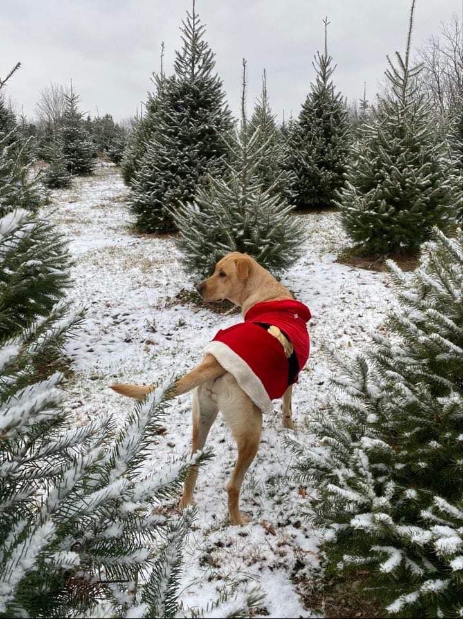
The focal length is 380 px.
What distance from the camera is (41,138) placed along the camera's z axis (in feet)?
106

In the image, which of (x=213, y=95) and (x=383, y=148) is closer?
(x=383, y=148)

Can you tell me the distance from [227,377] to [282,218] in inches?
184

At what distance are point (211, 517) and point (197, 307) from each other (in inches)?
175

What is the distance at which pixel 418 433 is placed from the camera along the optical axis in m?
1.99

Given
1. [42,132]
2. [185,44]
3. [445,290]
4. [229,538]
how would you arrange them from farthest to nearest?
[42,132] → [185,44] → [229,538] → [445,290]

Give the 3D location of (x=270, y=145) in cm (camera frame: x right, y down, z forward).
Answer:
(139, -583, 1363)

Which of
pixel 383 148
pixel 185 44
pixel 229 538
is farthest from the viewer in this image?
pixel 185 44

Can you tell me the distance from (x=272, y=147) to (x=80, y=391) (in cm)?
1079

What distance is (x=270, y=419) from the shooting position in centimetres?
432

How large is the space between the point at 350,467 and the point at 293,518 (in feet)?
3.99

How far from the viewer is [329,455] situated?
2297 millimetres

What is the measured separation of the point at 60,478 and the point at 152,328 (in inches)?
220

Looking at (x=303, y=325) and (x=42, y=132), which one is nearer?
(x=303, y=325)

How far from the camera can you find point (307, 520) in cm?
254

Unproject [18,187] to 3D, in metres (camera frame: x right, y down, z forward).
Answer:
(-3.05, -1.74, 5.46)

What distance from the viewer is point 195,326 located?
663cm

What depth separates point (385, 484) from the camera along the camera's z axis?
6.41 feet

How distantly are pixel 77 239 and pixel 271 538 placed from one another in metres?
11.0

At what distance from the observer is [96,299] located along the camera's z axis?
771cm

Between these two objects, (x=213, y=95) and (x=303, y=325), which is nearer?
(x=303, y=325)

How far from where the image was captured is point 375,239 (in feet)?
26.4

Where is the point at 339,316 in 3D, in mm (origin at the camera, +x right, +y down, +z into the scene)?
(1834, 120, 6461)
